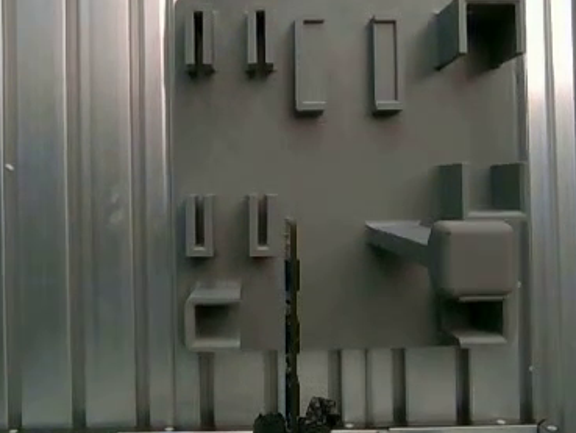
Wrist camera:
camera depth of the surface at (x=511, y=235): 0.246 meters
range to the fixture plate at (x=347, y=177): 0.379 meters
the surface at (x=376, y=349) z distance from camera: 0.390 meters
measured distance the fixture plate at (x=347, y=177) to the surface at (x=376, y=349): 0.107 meters
